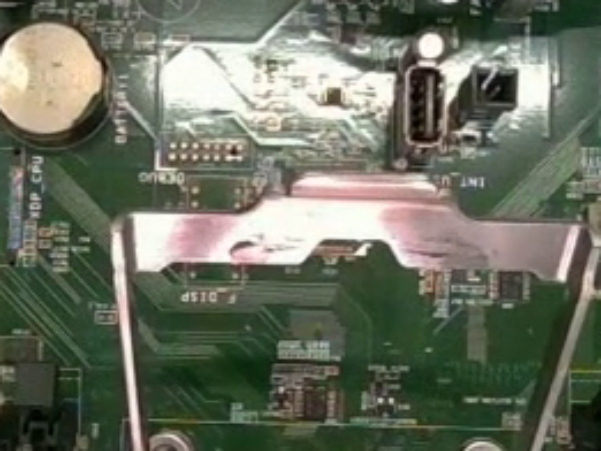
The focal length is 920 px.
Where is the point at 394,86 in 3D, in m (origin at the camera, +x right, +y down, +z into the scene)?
(0.017, -0.024, 0.168)

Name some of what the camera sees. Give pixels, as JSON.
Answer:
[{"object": "cpu cover", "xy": [222, 242]}]

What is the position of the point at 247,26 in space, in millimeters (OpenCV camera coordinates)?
(-10, -36, 170)

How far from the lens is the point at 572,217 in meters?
0.167

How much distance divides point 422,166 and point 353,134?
14 millimetres

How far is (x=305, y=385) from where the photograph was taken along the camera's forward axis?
160 mm

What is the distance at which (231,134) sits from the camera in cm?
16.7

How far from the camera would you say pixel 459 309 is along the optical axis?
0.164 metres

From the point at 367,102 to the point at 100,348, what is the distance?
65 mm

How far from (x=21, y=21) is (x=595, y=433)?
4.94 inches

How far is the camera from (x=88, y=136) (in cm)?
16.5

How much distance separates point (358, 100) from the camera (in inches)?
6.65

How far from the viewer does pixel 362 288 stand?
0.536ft

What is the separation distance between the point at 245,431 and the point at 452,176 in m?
0.059

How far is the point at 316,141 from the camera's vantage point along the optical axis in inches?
6.59
